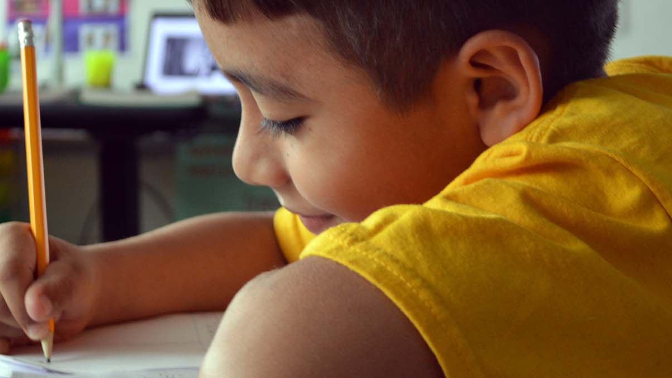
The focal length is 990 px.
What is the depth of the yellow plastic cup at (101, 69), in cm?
302.3
